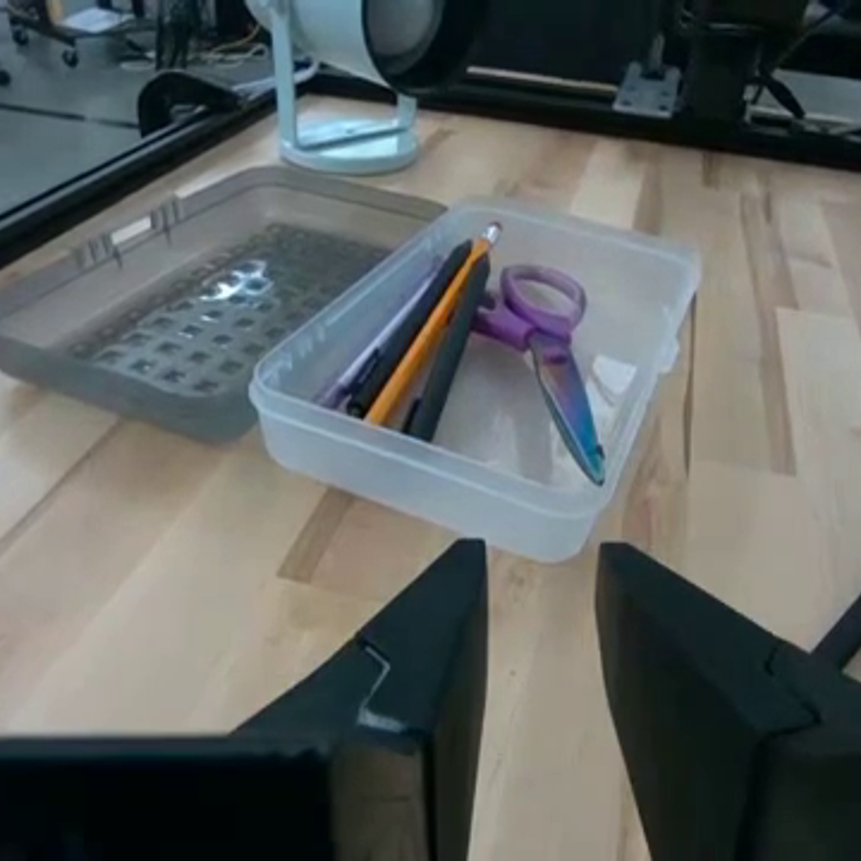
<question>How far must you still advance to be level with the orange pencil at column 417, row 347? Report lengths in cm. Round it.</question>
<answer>~23 cm</answer>
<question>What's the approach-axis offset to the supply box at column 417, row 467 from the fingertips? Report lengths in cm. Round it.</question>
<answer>~14 cm</answer>
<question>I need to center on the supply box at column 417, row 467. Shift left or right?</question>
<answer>Left</answer>
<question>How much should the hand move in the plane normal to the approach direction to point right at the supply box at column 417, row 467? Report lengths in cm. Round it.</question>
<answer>Left 3 cm / down 4 cm</answer>
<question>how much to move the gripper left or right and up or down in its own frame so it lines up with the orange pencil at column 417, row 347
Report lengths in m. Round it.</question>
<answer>Left 0.03 m / down 0.02 m</answer>
